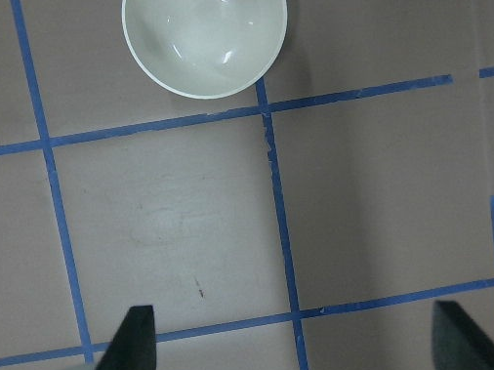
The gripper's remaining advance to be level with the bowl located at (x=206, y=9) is 0.340 m.
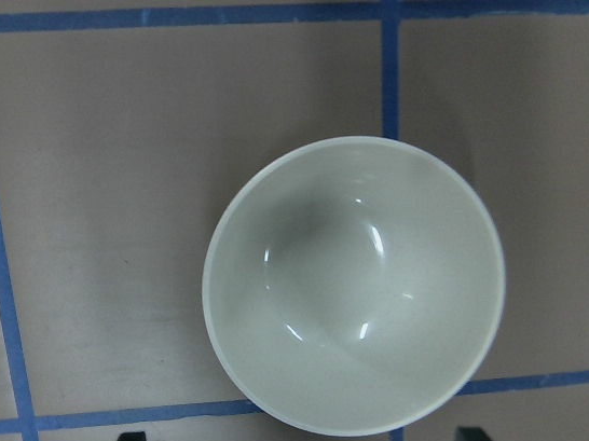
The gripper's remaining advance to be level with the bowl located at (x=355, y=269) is 0.157 m.
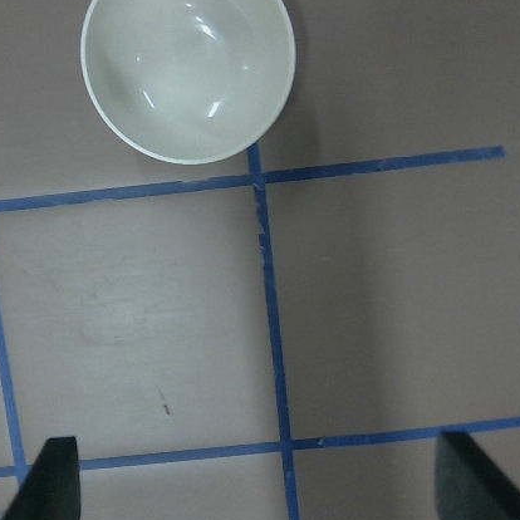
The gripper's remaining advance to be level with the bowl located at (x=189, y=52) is 0.339 m.
